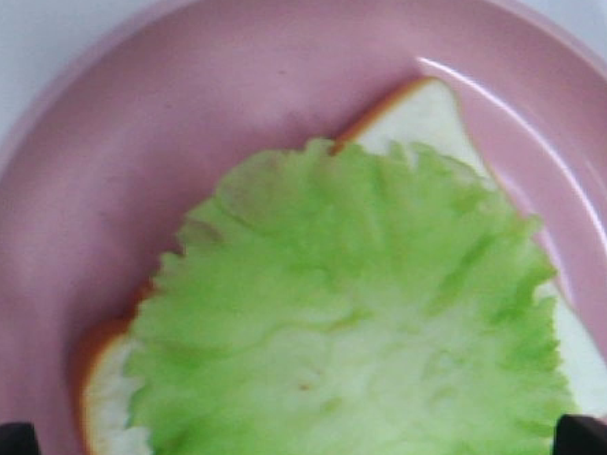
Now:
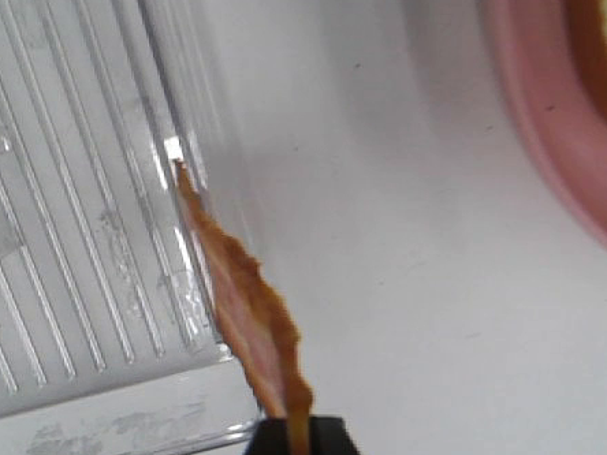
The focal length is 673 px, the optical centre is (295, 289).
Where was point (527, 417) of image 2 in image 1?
out of view
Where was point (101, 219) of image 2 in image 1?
out of view
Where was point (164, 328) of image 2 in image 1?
out of view
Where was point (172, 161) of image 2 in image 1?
out of view
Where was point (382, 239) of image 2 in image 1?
out of view
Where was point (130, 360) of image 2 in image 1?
out of view
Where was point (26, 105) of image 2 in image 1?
out of view
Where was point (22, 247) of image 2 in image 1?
out of view
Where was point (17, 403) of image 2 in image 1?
out of view
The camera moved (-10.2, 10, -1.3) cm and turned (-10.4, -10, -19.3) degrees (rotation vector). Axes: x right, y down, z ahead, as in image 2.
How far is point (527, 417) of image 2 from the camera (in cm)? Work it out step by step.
Match in image 1: out of view, so can't triangulate
Estimated depth ≈ 25.2 cm
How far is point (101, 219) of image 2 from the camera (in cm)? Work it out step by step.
Match in image 1: out of view, so can't triangulate
Estimated depth ≈ 23.1 cm
